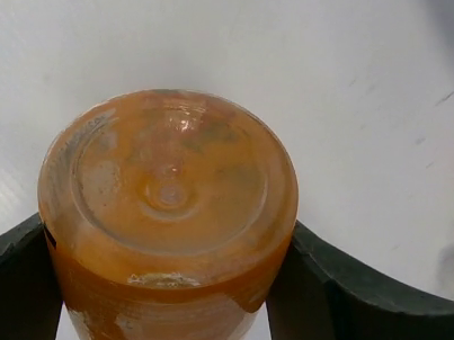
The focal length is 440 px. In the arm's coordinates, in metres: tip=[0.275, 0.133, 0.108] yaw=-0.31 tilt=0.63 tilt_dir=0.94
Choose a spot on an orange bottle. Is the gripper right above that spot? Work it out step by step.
Orange bottle: pixel (168, 213)
Spot straight below the gripper: (166, 210)
Offset right in the picture ~ -0.008 m
Offset up in the picture ~ 0.017 m
Picture right, in the arm's axes = (cos(yaw), sin(yaw)) = (cos(-0.31), sin(-0.31)) = (0.952, -0.305)
Picture up, in the arm's axes = (-sin(yaw), cos(yaw)) = (0.305, 0.952)
Move = offset right * picture right + offset up * picture up = -0.008 * (0.952, -0.305) + 0.017 * (0.305, 0.952) = (-0.002, 0.019) m
Goal = tip + move = (0.275, 0.133) + (-0.002, 0.019) = (0.273, 0.152) m
Distance to move = sqrt((-0.002)**2 + 0.019**2) = 0.019 m
Lined up (within 0.02 m)? 0.019 < 0.02, so yes
